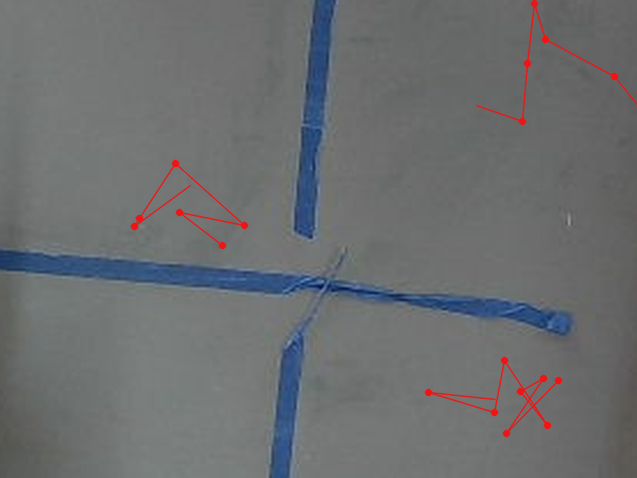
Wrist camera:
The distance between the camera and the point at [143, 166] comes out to 50.3 centimetres.
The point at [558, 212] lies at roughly 52.2 centimetres from the camera.
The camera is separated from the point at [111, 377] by 50.6 centimetres.
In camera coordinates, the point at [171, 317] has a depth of 50.7 centimetres.
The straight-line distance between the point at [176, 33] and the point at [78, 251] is 11.2 centimetres.
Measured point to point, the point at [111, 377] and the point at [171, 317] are 4.1 centimetres apart.
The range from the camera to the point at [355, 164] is 51.2 centimetres.
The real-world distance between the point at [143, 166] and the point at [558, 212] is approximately 20.0 centimetres.
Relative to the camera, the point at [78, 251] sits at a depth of 50.2 centimetres.
